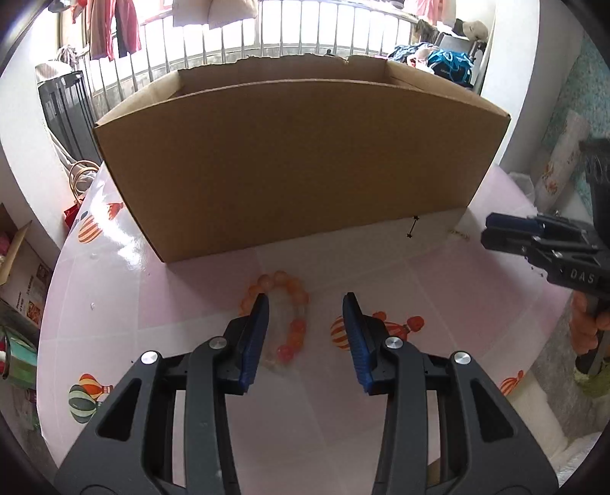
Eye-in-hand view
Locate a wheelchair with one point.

I don't see the wheelchair anywhere in the frame.

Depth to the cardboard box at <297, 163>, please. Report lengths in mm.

121mm

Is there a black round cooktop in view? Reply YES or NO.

NO

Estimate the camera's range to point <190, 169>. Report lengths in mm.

105mm

